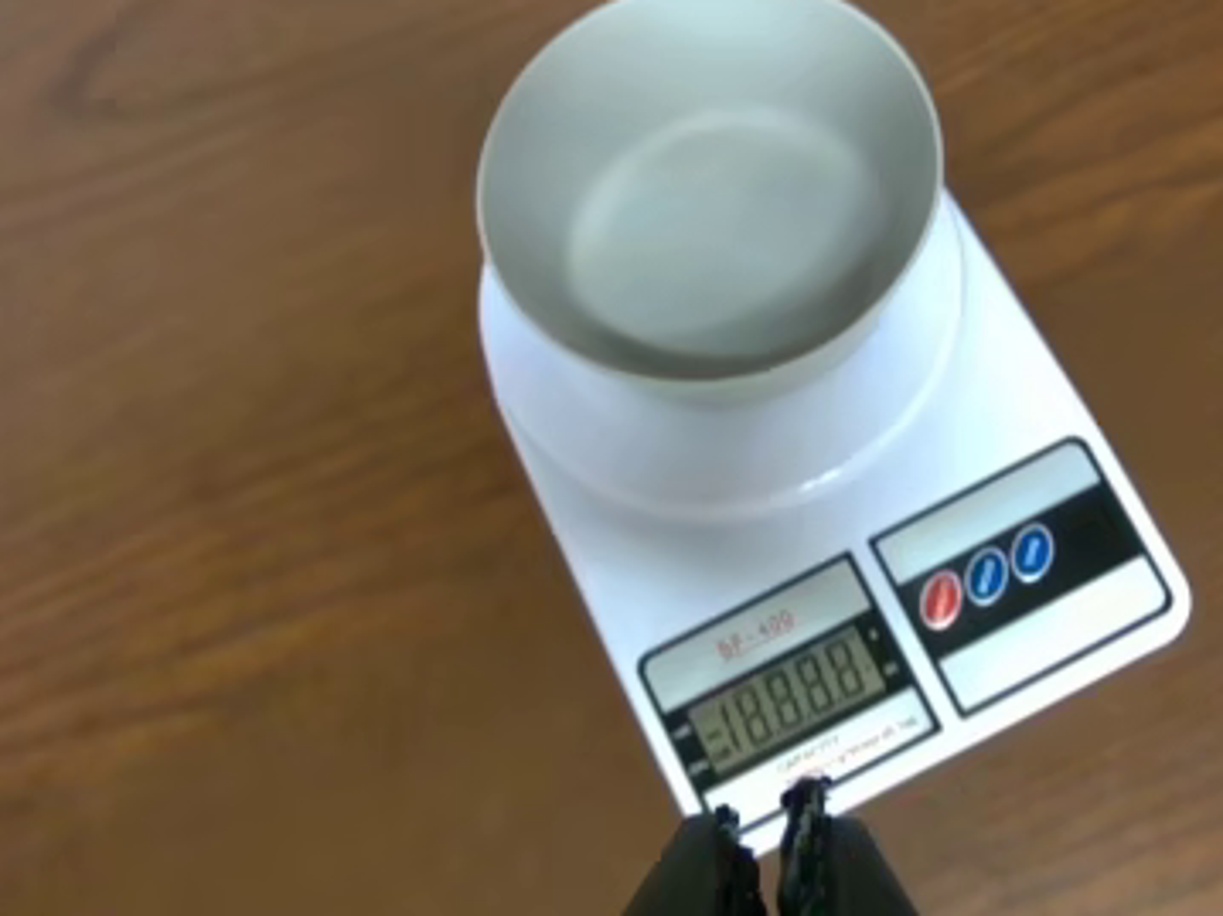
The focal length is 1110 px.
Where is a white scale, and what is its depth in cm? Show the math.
Location: (873, 563)
Opposite edges: (576, 583), (1048, 353)
Span in the image = sqrt((1048 - 576)^2 + (583 - 353)^2) = 525 px
Real span: about 15.0 cm
Distance from the camera = focal length * real span / span in the image = 1110 * 15.0 / 525 = 31.7 cm
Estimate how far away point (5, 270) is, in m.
0.395
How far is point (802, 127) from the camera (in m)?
0.323
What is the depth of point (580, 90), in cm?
30.4
